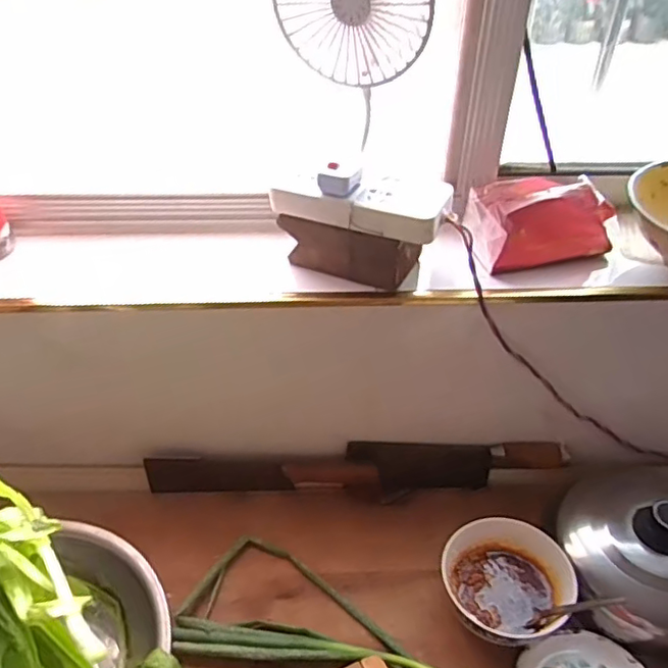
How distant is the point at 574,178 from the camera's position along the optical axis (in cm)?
72.8

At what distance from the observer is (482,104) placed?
27.13 inches

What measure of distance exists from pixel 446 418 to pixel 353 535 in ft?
0.634

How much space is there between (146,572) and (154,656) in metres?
0.088

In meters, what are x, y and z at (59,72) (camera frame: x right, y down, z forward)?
(-0.352, -0.329, 0.843)

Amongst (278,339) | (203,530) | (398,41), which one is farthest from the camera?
(278,339)

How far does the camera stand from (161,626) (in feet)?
1.808

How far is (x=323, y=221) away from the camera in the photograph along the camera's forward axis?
2.096ft

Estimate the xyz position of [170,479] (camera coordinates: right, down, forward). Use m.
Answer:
(-0.208, 0.188, 0.776)

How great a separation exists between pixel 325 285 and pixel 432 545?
1.108 feet

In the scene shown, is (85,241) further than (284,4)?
Yes

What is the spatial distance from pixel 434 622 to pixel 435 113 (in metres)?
0.569

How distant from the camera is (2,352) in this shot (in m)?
0.811

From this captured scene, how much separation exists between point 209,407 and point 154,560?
0.773ft

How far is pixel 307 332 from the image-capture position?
82.0cm

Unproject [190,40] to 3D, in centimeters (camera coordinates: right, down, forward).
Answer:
(-18.0, -36.3, 82.8)

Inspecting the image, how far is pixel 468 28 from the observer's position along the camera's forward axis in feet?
2.153

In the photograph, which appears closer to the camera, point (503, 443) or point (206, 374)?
point (503, 443)

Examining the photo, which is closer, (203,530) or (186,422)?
(203,530)

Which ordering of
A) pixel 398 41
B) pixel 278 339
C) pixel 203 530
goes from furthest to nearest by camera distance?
pixel 278 339 > pixel 203 530 > pixel 398 41

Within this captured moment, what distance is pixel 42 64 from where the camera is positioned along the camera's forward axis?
0.837 m

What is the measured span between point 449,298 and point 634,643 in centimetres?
41.7

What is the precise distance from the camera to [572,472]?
77.6cm
